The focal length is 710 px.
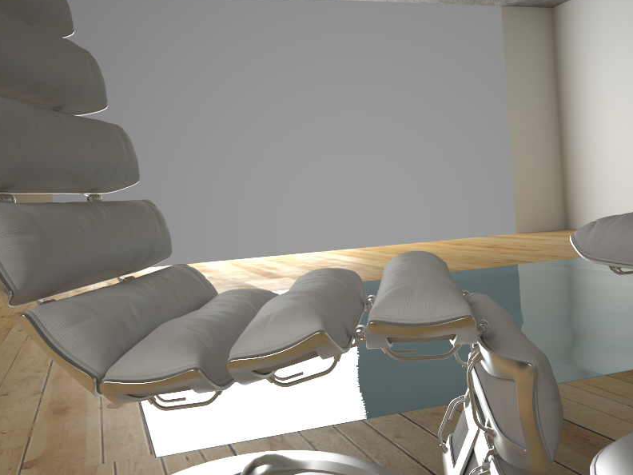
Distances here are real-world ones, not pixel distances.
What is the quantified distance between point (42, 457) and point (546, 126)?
23.0 ft

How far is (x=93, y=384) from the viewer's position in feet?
2.79

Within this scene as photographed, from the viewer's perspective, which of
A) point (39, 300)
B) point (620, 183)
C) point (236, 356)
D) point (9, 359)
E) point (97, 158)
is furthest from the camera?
point (620, 183)

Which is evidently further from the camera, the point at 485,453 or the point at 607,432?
the point at 607,432

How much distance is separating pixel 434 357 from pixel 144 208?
62 cm

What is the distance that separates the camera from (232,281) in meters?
4.70

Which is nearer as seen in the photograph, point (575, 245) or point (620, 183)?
point (575, 245)

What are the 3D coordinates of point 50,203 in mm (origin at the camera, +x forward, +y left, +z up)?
(1006, 369, 48)

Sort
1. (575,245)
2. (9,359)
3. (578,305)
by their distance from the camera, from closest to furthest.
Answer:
(575,245) < (9,359) < (578,305)

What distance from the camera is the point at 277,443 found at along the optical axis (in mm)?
1496

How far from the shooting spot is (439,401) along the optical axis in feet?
5.54

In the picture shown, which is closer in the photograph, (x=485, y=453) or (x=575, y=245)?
(x=485, y=453)

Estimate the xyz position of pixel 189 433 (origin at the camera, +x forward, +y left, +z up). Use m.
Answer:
(1.61, 0.28, -0.43)

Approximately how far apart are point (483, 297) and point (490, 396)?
367 millimetres

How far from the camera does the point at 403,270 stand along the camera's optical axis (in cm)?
94

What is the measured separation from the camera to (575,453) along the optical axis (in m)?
1.30

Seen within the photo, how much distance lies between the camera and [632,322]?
7.95ft

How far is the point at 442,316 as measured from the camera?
2.63 ft

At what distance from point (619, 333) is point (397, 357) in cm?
163

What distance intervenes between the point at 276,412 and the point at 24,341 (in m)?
1.69

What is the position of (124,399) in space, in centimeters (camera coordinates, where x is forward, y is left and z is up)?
(88, 23, -19)

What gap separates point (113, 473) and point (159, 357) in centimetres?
66

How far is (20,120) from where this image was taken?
0.96m
